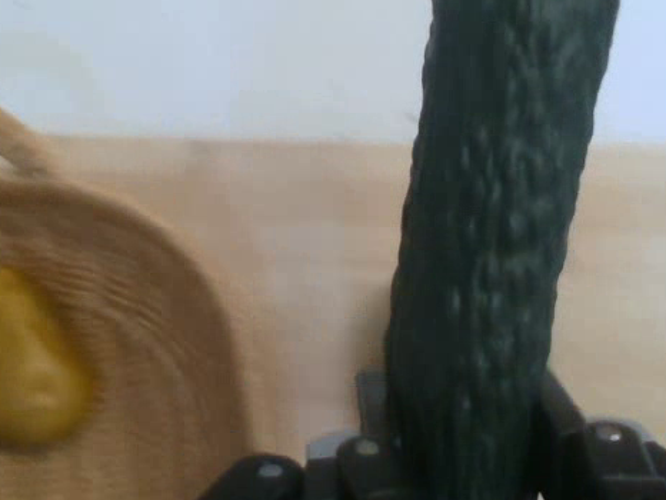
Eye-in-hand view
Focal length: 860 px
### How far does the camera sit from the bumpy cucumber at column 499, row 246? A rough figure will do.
I'd say 15cm.

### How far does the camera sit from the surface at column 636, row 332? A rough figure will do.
I'd say 41cm.

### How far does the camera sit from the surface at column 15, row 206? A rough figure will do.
I'd say 41cm.

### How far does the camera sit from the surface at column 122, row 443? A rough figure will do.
I'd say 41cm.

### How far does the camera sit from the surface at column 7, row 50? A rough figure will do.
I'd say 49cm.

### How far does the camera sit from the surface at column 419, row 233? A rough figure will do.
I'd say 15cm.

